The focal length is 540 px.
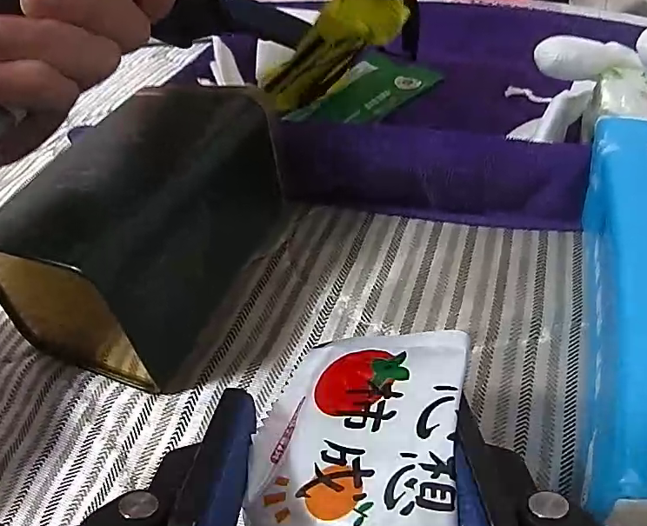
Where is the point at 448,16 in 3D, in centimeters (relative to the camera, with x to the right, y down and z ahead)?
(9.1, -18.3, 36.0)

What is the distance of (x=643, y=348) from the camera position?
0.351 feet

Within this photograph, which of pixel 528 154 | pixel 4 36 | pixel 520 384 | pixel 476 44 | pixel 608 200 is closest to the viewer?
pixel 4 36

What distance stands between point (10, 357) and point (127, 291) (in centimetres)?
9.7

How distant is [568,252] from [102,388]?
0.655 feet

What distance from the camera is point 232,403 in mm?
109

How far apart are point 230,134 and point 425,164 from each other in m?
0.08

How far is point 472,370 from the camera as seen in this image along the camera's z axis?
0.18 metres

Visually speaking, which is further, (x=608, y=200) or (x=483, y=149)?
(x=483, y=149)

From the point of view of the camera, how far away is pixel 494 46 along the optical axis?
1.154 ft

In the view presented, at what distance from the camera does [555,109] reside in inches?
8.74

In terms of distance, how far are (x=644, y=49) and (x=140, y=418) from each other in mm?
230

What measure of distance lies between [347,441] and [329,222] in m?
0.15

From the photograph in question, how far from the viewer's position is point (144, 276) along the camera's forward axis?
16.3cm

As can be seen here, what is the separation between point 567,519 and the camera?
0.229ft

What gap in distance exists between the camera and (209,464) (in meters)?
0.09

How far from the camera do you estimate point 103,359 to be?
183mm

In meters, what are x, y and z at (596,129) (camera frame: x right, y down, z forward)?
(0.106, -0.053, 0.186)

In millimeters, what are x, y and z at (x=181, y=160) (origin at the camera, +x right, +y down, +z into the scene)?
(-51, -36, 184)

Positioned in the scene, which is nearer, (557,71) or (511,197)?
(557,71)

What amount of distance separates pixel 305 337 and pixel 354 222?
0.07m

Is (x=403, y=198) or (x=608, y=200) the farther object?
(x=403, y=198)

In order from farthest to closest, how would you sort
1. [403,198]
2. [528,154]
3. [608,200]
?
[403,198] → [528,154] → [608,200]
